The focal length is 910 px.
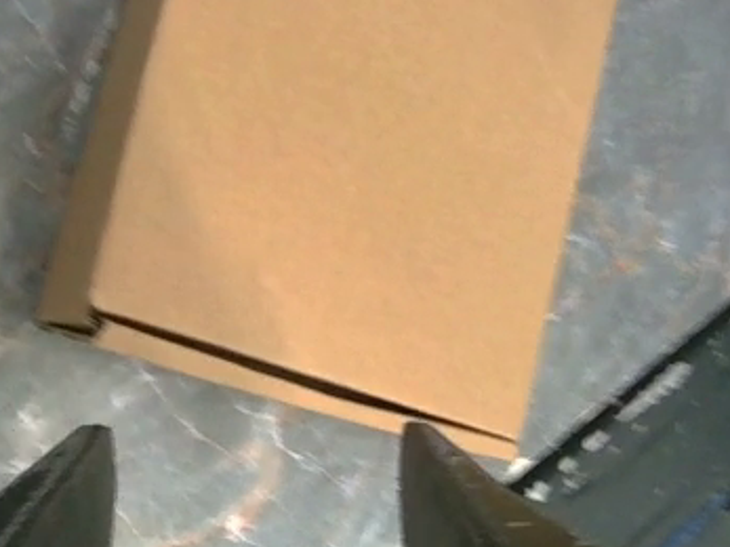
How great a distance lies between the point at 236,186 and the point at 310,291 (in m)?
0.029

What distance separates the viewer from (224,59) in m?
0.189

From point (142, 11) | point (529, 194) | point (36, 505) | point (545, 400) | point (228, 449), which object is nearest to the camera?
point (36, 505)

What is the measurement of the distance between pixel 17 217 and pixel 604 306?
0.210 meters

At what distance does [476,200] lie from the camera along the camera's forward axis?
23.6 cm

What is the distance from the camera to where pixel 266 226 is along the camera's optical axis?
0.195 metres

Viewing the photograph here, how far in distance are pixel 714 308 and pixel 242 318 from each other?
0.245 meters

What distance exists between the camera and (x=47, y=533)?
0.095 m

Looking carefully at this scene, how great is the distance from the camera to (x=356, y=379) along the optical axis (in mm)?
211

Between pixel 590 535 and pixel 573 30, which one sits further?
pixel 590 535

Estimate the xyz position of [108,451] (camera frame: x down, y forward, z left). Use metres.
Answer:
(0.027, 0.133, 0.039)

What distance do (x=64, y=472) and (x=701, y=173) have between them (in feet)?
1.011

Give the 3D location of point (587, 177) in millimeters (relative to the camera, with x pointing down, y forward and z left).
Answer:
(-32, 320, -74)

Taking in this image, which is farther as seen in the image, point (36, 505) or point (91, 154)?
point (91, 154)

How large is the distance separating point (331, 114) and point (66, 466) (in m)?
0.112

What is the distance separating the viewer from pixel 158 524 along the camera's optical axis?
0.211 meters

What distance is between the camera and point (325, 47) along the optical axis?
0.674 ft

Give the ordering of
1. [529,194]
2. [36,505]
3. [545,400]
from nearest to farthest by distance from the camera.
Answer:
[36,505] → [529,194] → [545,400]

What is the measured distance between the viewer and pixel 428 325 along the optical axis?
8.87 inches

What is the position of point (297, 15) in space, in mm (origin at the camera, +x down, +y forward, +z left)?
(-56, 201, 15)

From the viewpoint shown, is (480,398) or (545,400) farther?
(545,400)

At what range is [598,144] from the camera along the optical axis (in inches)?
12.72

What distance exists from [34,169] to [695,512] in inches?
11.30
